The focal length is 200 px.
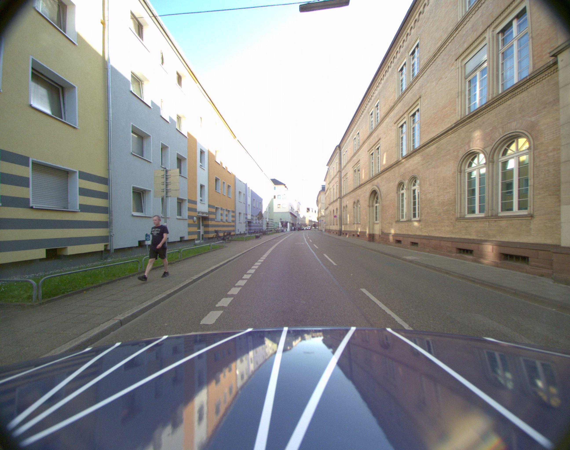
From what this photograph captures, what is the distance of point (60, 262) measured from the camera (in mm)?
6338

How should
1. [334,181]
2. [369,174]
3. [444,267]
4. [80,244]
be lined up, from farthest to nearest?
[334,181] → [369,174] → [444,267] → [80,244]

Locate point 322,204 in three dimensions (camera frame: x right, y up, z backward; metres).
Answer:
(11.69, 7.28, -65.10)

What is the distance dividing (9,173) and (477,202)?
1487 cm

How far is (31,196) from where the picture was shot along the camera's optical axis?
18.7 ft

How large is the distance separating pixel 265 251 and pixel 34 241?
30.8 ft

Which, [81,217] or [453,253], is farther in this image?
[453,253]

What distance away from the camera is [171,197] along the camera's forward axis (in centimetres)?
704

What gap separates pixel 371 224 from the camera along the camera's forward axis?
19.3m

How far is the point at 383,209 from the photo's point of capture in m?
16.1

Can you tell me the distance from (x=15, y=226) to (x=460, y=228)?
1487 cm

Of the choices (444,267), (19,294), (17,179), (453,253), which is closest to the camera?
(19,294)

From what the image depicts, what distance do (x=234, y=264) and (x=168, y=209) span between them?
5.76m

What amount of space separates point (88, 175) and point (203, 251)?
600cm

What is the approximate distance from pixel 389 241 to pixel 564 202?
10.2 m

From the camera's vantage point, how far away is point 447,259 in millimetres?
9097

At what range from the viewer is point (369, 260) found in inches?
388

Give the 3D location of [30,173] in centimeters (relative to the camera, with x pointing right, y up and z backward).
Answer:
(-717, 150, -561)

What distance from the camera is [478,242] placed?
775 centimetres

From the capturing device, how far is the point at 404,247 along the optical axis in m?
12.7

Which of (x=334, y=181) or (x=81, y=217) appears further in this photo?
(x=334, y=181)

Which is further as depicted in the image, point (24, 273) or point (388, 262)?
point (388, 262)

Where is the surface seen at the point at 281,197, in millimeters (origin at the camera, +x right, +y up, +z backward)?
(-1651, 9866, -66412)
